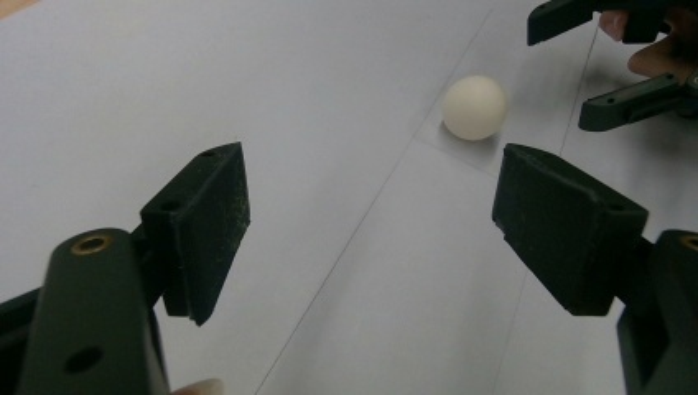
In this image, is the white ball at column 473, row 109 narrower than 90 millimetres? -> Yes
